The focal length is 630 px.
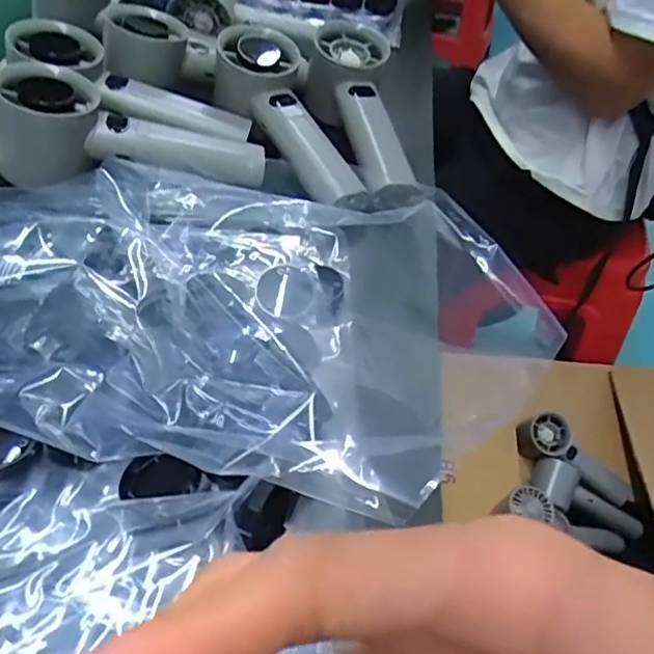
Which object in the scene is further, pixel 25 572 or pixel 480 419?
pixel 480 419

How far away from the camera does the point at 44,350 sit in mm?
272

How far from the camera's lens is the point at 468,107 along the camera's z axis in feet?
2.602

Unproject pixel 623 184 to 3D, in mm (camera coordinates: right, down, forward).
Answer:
(348, -168, 738)

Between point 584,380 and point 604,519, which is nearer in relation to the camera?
point 604,519

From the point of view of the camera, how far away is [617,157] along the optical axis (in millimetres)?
724

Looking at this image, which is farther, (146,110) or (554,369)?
(554,369)

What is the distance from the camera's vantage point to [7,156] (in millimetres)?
372

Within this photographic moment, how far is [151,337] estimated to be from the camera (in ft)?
0.915

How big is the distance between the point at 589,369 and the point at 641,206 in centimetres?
23.9

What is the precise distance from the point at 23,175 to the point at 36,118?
4.0cm

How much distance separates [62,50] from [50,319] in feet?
0.725

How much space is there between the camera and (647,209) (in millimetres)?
814

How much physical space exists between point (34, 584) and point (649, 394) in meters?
0.947

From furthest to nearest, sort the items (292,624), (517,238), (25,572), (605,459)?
(605,459) → (517,238) → (25,572) → (292,624)

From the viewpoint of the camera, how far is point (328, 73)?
0.451 metres

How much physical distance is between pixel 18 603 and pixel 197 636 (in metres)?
0.150

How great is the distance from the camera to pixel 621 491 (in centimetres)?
81.6

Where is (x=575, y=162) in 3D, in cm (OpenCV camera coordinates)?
(29.2, -19.4, 73.9)

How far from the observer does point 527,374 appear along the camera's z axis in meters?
0.909

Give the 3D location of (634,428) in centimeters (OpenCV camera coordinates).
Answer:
(49.2, 16.2, 100.5)

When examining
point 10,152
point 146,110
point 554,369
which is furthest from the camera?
point 554,369

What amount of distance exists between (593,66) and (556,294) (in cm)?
29.3
